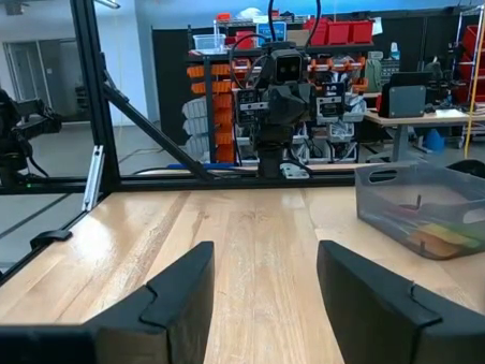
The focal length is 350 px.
How far is the grey container at <438, 208> from where the fingertips are? Measure in centimetres. Just the number.
40.5
